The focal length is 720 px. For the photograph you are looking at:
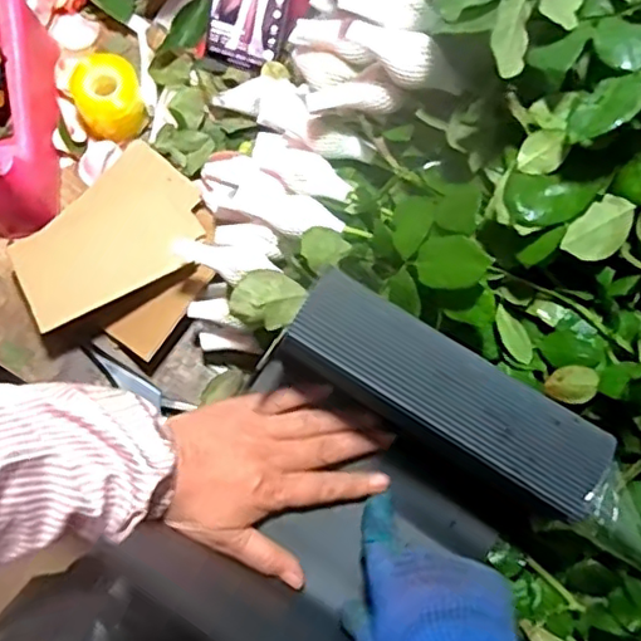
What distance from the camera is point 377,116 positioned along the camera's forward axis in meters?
0.499

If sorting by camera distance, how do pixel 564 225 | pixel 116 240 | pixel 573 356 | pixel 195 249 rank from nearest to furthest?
pixel 564 225 → pixel 573 356 → pixel 195 249 → pixel 116 240

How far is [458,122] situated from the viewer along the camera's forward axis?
0.458 m

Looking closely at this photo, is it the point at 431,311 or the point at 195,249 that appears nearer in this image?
the point at 431,311

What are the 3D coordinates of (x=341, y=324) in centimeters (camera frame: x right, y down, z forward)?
(1.3, 0.2, 46.5)

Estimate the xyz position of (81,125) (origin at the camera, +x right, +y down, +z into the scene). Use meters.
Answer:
(-0.224, -0.183, 0.644)

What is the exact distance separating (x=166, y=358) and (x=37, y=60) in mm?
294

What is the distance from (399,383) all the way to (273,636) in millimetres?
191

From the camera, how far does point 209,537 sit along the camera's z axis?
0.497 m

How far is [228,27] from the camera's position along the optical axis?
65.8cm

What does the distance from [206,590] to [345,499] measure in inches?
4.44

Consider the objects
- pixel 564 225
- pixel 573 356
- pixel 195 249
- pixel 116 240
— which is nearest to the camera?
pixel 564 225

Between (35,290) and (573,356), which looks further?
(35,290)

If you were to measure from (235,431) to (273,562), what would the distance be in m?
0.092

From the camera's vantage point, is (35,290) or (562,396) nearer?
(562,396)

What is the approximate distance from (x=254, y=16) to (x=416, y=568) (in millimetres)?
489

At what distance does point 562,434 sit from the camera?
1.513ft

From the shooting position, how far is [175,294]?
1.978ft

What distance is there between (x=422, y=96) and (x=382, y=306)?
142mm

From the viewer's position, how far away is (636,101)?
39.7 cm

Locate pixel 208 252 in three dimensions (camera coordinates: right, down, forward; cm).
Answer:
(-8.5, -5.2, 53.4)

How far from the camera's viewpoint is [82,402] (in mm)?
442

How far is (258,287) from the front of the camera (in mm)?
486
